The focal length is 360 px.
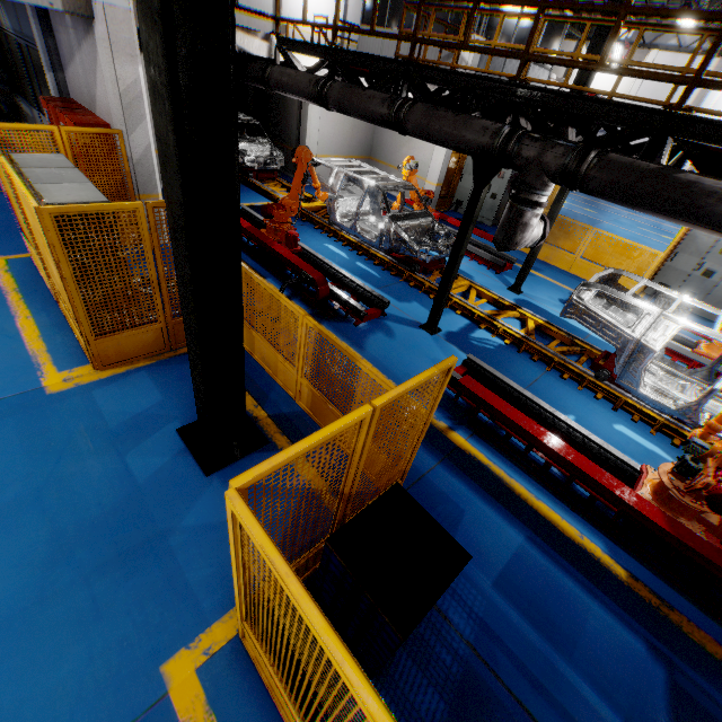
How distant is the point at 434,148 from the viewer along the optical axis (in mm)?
13648

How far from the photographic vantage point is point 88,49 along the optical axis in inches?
269

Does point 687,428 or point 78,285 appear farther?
point 687,428

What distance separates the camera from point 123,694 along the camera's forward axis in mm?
2717

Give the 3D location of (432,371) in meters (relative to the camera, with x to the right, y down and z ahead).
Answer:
(0.55, 0.08, 2.76)

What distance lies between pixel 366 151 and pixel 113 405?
50.1 feet

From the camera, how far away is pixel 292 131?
558 inches

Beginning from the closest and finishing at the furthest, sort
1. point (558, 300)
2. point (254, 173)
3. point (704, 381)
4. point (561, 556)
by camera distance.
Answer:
1. point (561, 556)
2. point (704, 381)
3. point (558, 300)
4. point (254, 173)

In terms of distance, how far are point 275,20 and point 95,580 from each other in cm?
1040

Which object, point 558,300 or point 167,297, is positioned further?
point 558,300

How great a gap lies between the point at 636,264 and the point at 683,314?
502cm

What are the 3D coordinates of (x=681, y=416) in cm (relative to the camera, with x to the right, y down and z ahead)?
(517, 90, 581)

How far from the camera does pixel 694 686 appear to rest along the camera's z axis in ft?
11.2

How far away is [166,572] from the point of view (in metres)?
3.37

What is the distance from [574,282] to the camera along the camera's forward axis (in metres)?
11.4

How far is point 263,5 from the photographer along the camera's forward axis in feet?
56.6

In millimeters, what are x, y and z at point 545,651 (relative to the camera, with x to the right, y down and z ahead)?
(1749, 2755, 3424)

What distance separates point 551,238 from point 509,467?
10016mm

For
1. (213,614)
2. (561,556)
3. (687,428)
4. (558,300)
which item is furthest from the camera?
(558,300)

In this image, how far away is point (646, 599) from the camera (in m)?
3.98

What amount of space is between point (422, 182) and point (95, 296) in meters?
13.3

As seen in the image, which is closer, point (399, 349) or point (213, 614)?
point (213, 614)

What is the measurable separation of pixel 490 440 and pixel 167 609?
4.37 m
